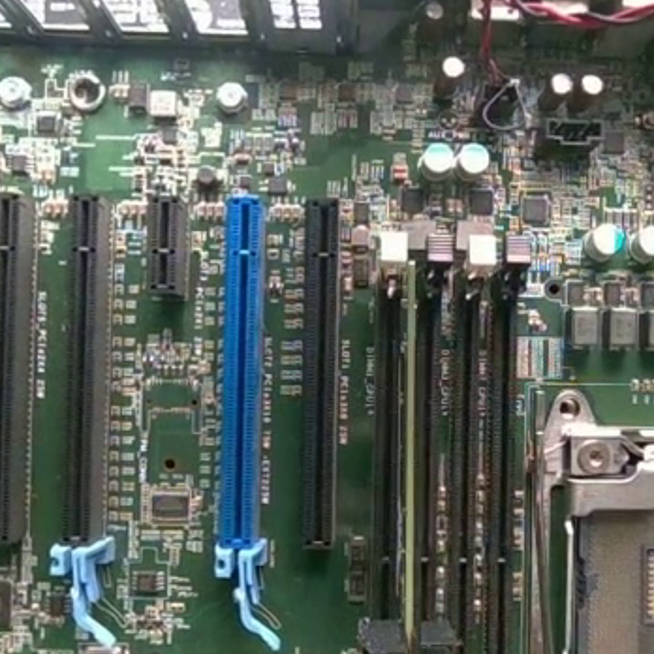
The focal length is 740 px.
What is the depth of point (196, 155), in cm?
20.1
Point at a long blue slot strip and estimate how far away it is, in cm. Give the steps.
Position in the image: (243, 551)
Edges: (232, 198), (247, 628)
Span in the image = √((247 - 232)² + (628 - 198)²) = 430 px
True span ≈ 10.9 cm
Depth = focal length × true span / span in the image = 740 × 10.9 / 430 = 18.8 cm
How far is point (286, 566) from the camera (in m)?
0.199
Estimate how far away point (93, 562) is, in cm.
18.9
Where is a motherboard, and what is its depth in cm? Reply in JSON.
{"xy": [217, 365], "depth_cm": 20.0}
